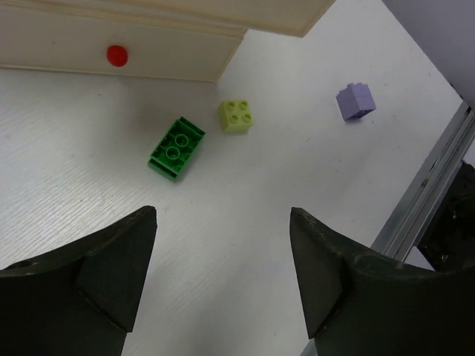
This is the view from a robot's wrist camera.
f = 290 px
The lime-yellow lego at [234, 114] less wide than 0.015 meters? no
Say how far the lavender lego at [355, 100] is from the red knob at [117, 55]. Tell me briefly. They're about 0.298 meters apart.
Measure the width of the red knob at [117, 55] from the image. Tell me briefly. roughly 0.018 meters
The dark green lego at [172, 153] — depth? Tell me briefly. The camera is 0.289 meters from the dark green lego at [172, 153].
